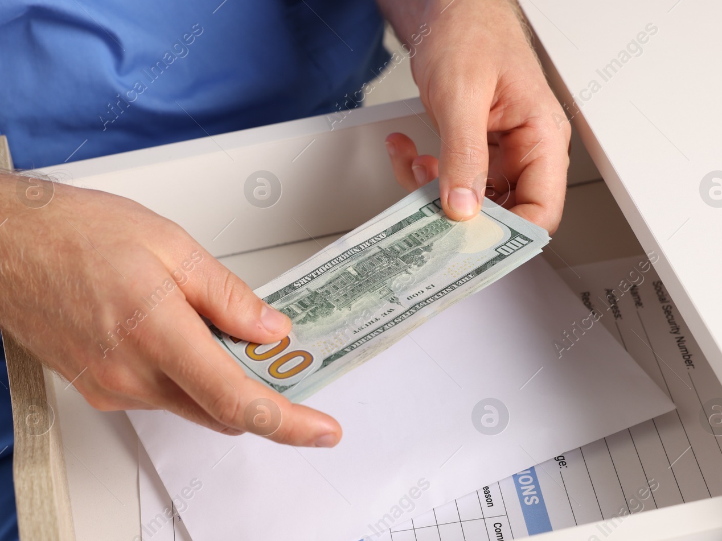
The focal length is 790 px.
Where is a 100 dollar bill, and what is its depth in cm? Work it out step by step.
Pixel: (381, 286)
Opposite edges: (242, 366), (518, 215)
Span in pixels = sqrt((518 - 242)**2 + (366 - 215)**2) = 315 px
True span ~ 14.2 cm
Distance from the camera = focal length * true span / span in pixels = 790 * 14.2 / 315 = 35.6 cm
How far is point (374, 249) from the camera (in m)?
0.375
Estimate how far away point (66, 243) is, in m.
0.309
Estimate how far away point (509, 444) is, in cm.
35.4
